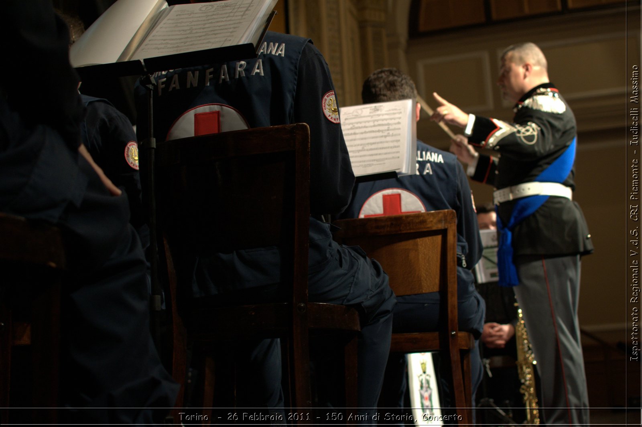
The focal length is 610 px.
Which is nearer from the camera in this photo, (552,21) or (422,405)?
(422,405)

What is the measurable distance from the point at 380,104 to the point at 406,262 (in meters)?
0.66

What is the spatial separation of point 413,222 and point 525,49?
1730 mm

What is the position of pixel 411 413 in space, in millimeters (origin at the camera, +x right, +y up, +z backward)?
(447, -995, -3002)

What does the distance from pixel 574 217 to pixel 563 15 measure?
5.62 m

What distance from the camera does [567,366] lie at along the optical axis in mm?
2613

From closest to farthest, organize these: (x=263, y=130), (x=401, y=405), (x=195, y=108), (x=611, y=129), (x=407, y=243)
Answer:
(x=263, y=130), (x=195, y=108), (x=407, y=243), (x=401, y=405), (x=611, y=129)

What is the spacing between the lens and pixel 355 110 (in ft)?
7.57

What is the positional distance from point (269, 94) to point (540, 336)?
1.81m

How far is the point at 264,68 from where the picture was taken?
156cm

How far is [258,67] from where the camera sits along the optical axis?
61.8 inches

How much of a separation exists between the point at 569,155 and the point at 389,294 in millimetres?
1660

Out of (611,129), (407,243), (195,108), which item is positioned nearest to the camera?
(195,108)

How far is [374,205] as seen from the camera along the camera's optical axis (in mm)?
2480

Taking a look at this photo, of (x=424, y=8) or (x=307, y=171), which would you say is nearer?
(x=307, y=171)

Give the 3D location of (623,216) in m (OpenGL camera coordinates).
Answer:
(3.51, -0.04, -7.04)

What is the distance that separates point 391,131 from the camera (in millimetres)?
2232

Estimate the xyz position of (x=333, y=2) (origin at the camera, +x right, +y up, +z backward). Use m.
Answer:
(0.13, 2.12, -6.09)

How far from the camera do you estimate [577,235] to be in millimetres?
2746

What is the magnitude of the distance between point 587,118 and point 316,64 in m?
6.48

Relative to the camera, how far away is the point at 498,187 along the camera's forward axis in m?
3.06

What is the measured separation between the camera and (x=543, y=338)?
2.69 metres

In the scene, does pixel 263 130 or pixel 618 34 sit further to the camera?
pixel 618 34
